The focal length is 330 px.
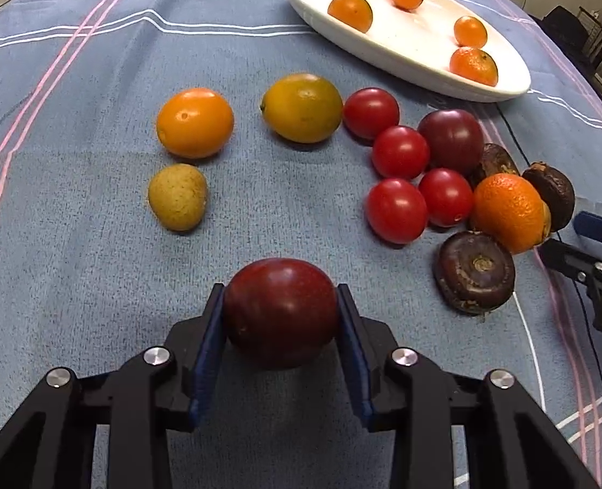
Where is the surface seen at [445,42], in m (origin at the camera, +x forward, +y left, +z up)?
(0.277, -0.156, 0.205)

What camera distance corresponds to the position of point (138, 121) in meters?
0.157

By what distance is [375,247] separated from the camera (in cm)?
15.3

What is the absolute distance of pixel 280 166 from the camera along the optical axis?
163 millimetres

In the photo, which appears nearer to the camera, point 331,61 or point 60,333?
point 60,333

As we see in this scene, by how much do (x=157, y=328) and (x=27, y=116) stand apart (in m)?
0.161

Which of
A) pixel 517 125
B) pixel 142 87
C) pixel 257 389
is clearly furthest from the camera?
pixel 517 125

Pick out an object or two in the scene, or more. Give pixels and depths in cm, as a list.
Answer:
- small tan fruit [177,197]: 12.3 cm
- dark red plum [281,320]: 9.1 cm

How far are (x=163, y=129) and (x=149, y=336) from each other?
0.089 meters

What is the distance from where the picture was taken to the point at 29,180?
0.419 ft

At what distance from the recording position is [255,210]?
0.148 m

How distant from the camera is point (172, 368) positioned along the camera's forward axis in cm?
7.5

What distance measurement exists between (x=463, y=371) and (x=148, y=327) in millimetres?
135

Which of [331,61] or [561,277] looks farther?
[331,61]

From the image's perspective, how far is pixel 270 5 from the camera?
0.251 metres

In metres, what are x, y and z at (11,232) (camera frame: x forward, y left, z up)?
(0.115, 0.138, 0.002)

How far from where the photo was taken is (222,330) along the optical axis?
0.331 ft

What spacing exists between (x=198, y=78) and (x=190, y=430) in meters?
0.190
